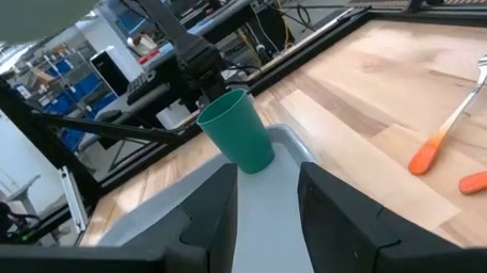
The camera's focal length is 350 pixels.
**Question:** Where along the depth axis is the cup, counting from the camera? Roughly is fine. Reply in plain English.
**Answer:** 45 cm or so.

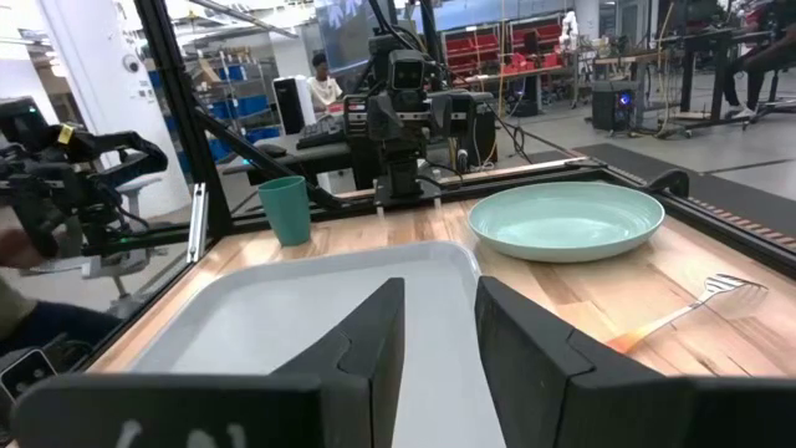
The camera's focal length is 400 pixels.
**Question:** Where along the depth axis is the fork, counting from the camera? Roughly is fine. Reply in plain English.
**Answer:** 41 cm or so.

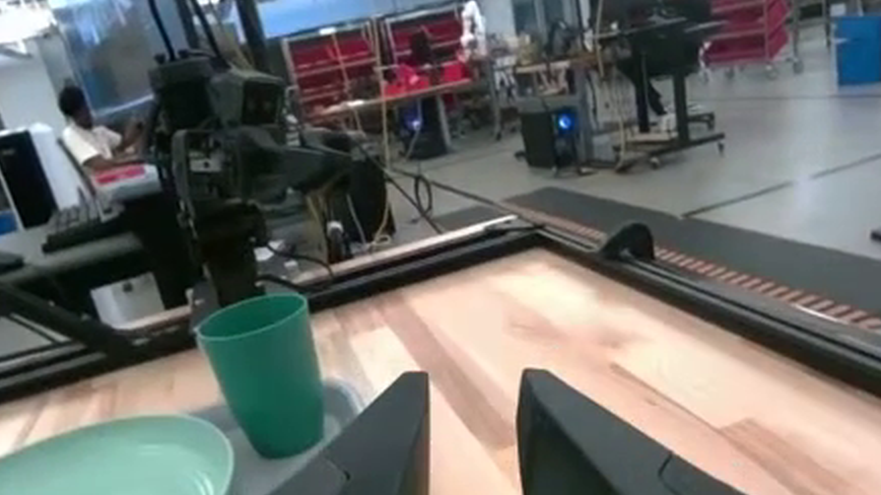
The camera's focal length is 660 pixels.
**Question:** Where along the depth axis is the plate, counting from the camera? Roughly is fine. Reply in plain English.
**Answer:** 49 cm or so.

